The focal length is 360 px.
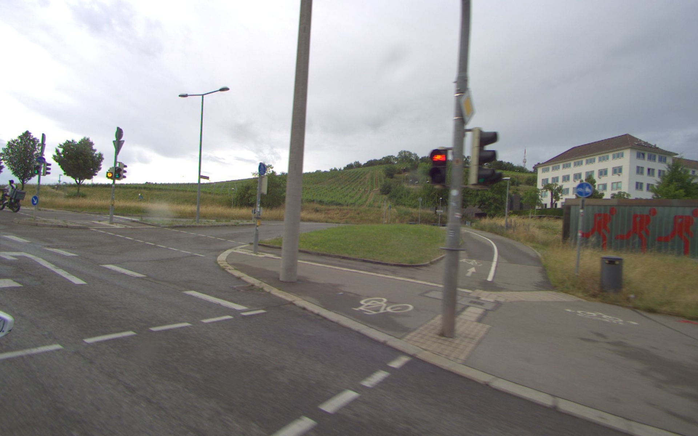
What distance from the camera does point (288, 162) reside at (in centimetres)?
861

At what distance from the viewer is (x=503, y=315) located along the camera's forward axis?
7011 millimetres

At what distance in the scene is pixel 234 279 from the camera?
8.42m

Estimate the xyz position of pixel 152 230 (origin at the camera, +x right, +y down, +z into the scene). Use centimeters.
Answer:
(-977, 10, 1768)

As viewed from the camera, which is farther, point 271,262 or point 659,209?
point 659,209

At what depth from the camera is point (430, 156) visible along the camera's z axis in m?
5.50

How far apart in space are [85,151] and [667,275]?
40001mm

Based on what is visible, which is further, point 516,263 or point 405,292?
point 516,263

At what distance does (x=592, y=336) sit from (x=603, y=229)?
1720cm

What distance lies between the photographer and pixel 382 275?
1033 cm

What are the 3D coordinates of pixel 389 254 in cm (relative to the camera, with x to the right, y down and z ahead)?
(156, 101, 1433)

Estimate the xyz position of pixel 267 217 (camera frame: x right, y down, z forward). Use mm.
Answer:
(-8895, -1091, 38334)

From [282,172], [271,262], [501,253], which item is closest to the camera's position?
[271,262]

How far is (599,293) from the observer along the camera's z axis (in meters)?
9.32

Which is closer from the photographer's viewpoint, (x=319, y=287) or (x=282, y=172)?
(x=319, y=287)

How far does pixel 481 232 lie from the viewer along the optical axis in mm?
27296

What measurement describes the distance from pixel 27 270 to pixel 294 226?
5.11 meters

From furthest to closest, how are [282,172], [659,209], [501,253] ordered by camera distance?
1. [282,172]
2. [659,209]
3. [501,253]

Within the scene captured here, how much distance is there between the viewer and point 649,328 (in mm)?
7062

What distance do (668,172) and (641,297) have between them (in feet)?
104

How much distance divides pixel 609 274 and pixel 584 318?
2.95 metres

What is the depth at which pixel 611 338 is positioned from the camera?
610 cm

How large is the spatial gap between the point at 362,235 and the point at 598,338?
15.5 m
